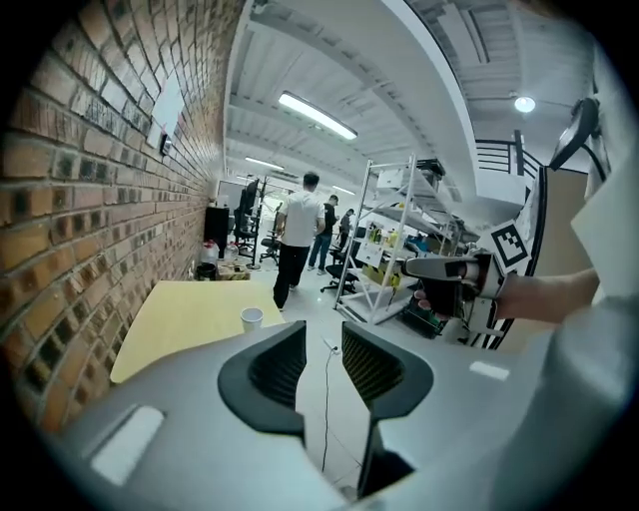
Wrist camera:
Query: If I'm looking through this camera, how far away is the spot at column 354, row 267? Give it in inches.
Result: 68.8 inches.
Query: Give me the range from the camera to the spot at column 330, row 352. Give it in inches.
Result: 49.0 inches.
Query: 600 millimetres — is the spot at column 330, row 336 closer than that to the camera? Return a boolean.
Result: False
